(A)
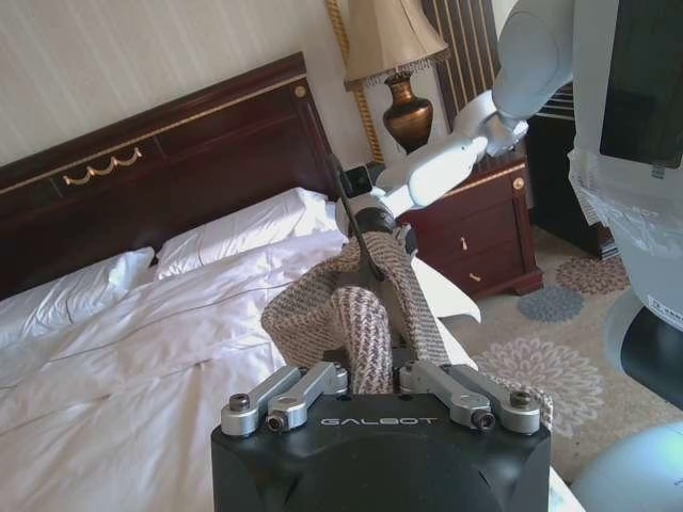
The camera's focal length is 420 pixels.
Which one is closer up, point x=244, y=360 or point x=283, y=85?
Point x=244, y=360.
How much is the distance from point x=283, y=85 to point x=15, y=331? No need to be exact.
Around 1.5 metres.
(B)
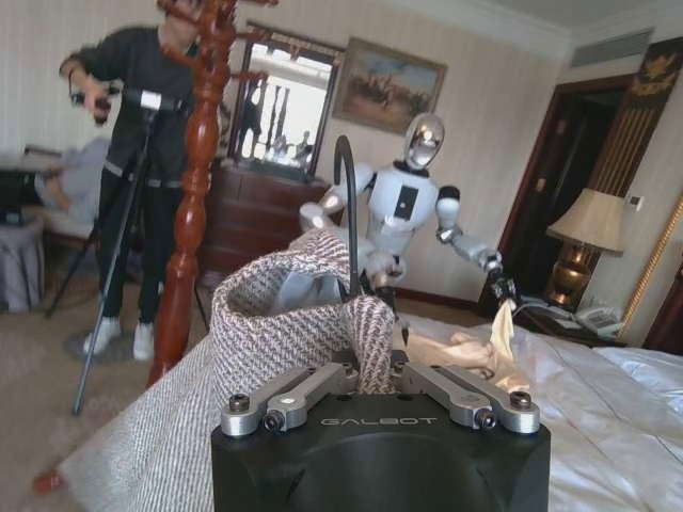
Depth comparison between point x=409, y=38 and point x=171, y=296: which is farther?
Point x=409, y=38.
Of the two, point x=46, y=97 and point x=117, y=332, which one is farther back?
Point x=46, y=97.
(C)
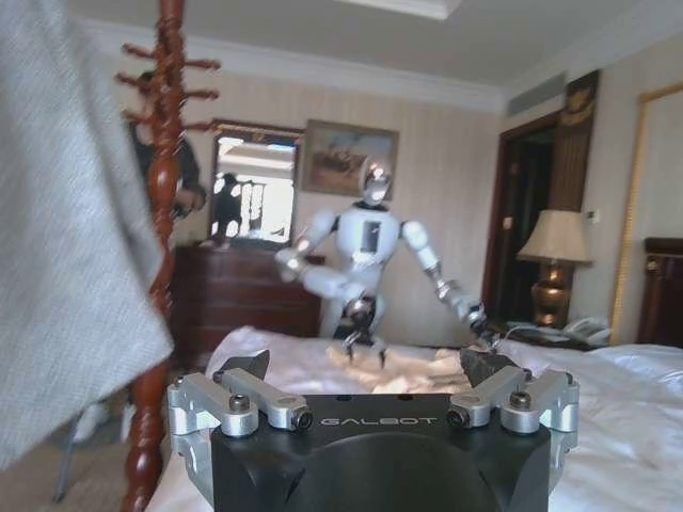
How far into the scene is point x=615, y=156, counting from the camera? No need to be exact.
Around 2.5 metres.
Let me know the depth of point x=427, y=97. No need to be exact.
Around 3.7 metres.
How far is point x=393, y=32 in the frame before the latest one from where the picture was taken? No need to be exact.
Around 3.2 metres.
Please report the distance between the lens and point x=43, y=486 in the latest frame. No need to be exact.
Around 1.6 metres.
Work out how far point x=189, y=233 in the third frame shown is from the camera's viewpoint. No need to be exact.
Around 3.4 metres.
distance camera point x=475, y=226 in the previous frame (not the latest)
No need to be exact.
Around 3.8 metres.
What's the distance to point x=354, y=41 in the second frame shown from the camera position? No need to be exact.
Around 3.2 metres.
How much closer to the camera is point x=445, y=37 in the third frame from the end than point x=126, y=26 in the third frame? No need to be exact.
1.4 metres.
